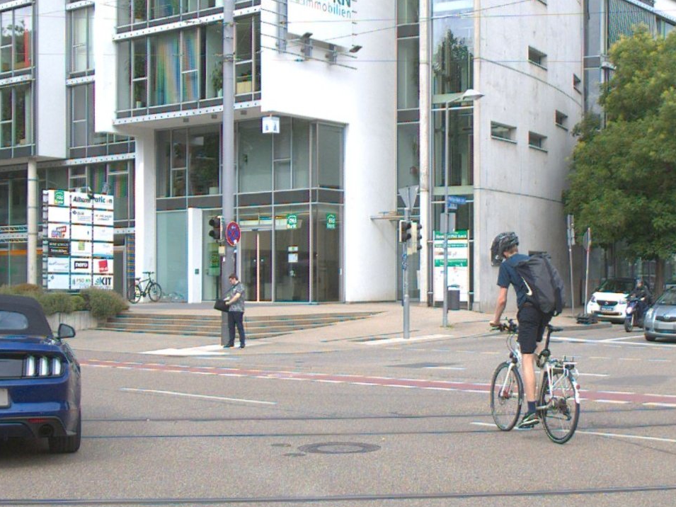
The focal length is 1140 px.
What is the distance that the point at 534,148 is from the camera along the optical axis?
43623 millimetres

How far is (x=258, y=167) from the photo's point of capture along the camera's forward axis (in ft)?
143

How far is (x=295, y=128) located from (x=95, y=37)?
914 cm

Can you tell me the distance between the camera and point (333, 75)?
41.9 m

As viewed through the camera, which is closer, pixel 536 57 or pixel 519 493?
pixel 519 493

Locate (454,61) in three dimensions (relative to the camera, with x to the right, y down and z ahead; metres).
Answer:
(4.37, -6.83, 42.82)

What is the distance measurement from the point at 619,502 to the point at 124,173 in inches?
1659

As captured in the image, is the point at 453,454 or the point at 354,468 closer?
the point at 354,468

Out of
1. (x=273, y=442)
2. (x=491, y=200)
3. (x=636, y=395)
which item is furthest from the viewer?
(x=491, y=200)

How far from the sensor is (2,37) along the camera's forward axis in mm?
50631

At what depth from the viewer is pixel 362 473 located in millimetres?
9116

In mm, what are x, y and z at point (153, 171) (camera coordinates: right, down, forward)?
(-7539, -3208, 46709)

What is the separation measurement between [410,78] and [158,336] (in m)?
17.5

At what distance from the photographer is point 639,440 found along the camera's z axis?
10924 millimetres

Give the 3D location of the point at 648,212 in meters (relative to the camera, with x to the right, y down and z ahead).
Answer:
(11.44, -1.46, 42.11)

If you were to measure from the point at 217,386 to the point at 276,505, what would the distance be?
9.32m

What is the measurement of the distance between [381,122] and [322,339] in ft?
48.1

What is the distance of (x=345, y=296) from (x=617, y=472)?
3352cm

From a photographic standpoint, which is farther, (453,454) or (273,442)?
(273,442)

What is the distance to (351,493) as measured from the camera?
322 inches

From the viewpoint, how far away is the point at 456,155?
43350 millimetres

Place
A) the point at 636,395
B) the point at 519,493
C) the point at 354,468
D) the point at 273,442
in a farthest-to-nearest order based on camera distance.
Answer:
the point at 636,395, the point at 273,442, the point at 354,468, the point at 519,493

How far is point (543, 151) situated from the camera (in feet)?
147
